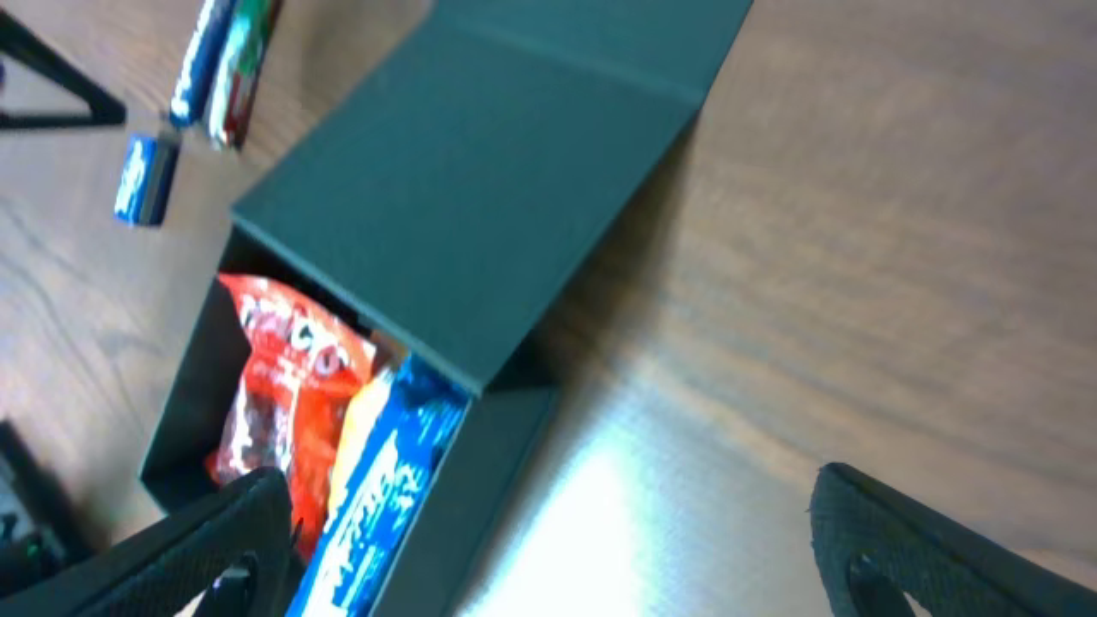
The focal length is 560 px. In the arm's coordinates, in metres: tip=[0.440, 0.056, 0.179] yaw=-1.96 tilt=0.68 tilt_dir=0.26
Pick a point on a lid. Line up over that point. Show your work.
Lid: pixel (439, 204)
Going straight down, the gripper lands at: (721, 412)
Error right in the picture ≈ -0.130 m
Error up in the picture ≈ 0.104 m
Picture right, in the arm's axes = (cos(yaw), sin(yaw)) = (cos(-1.96), sin(-1.96)) = (-0.379, -0.925)
Picture up, in the arm's axes = (-sin(yaw), cos(yaw)) = (0.925, -0.379)
Move = error right * picture right + error up * picture up = -0.130 * (-0.379, -0.925) + 0.104 * (0.925, -0.379) = (0.145, 0.081) m
Target = tip + move = (0.440, 0.056) + (0.145, 0.081) = (0.585, 0.137) m
Distance to move = sqrt(0.145^2 + 0.081^2) = 0.166 m
Lined up before moving (within 0.02 m)? 0.166 >= 0.02, so no
